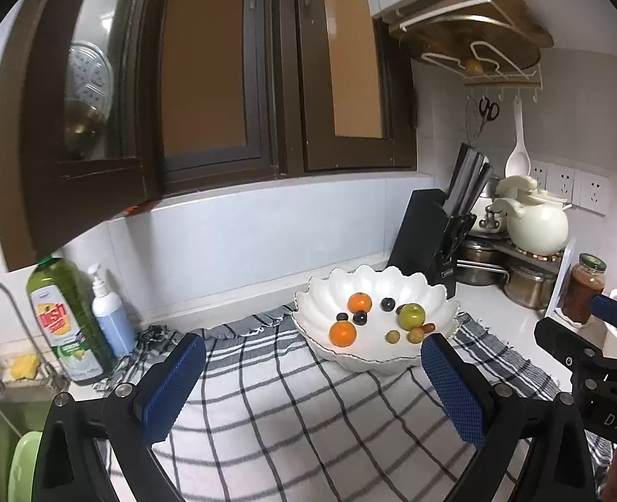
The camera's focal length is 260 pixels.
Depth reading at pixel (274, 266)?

roughly 528 millimetres

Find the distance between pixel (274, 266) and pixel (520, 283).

roughly 553 millimetres

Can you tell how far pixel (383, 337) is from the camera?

roughly 422 millimetres

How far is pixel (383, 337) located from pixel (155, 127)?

roughly 634 millimetres

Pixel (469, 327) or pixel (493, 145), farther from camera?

pixel (493, 145)

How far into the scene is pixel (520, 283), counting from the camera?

roughly 445 millimetres

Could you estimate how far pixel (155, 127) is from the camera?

roughly 461 millimetres

